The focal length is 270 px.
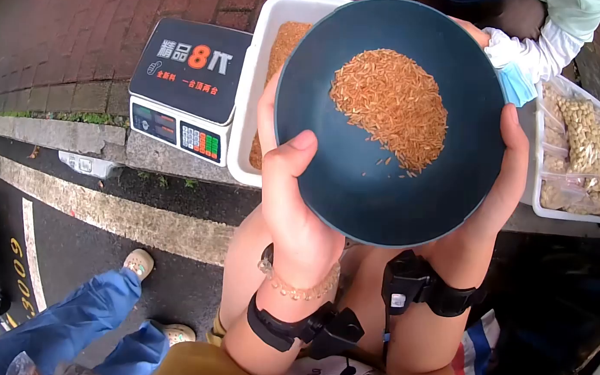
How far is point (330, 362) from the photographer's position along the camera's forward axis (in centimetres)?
31.5

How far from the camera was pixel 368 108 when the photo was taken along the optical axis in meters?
0.197

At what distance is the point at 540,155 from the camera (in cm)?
44.8

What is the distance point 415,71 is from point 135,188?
0.985 m

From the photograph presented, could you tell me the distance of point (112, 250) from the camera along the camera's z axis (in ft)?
2.845

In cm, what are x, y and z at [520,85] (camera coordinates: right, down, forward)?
(39.9, -18.6, 32.9)

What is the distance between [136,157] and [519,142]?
86.1 cm

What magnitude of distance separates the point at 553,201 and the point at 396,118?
0.648 metres

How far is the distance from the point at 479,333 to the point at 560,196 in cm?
49.9

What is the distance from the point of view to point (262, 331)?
198 millimetres

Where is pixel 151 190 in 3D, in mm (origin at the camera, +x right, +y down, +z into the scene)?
(-541, 12, 852)

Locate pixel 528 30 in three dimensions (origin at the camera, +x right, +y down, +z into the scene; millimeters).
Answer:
(439, -306, 296)

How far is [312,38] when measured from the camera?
0.453 ft

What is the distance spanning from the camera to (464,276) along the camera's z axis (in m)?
0.177

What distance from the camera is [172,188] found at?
833 millimetres

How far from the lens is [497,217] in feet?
0.453
